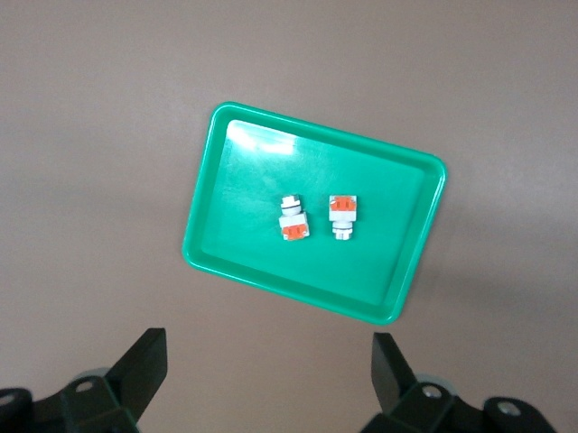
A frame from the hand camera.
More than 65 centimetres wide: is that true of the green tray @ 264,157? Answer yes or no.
No.

